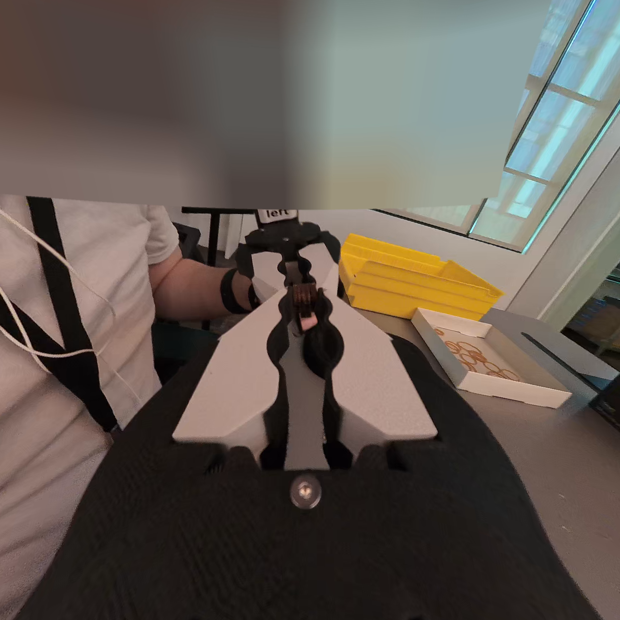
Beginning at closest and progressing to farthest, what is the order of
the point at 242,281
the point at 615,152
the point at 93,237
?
the point at 93,237 < the point at 242,281 < the point at 615,152

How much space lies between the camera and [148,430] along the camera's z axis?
6.5cm

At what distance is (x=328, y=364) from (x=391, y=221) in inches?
111.42

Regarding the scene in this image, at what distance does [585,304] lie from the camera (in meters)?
2.952

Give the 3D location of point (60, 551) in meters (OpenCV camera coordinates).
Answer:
(-0.044, 0.043, 0.046)

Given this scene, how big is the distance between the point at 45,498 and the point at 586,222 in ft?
13.023

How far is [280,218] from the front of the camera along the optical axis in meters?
0.271

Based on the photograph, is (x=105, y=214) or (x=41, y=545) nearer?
(x=41, y=545)

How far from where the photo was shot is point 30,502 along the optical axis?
0.156 metres

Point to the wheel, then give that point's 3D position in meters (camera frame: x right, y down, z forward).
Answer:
(303, 297), at (-0.003, -0.007, 0.141)

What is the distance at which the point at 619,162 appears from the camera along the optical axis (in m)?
2.465

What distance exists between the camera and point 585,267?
8.951ft

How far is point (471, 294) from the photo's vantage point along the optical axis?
1.630ft

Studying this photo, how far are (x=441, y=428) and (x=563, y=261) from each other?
382.3 cm

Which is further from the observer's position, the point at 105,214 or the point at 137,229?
the point at 137,229

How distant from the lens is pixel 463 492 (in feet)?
0.175

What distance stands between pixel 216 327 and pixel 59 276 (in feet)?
4.742

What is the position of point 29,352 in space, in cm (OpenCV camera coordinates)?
(-16.4, 2.5, 15.2)
